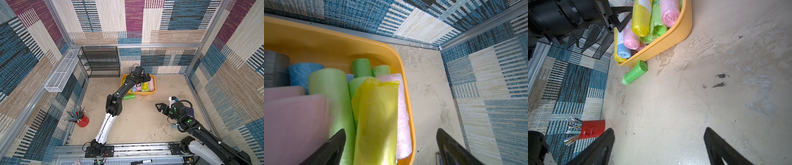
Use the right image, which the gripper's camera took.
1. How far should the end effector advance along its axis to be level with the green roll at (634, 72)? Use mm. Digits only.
287
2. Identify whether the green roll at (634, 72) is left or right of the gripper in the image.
left
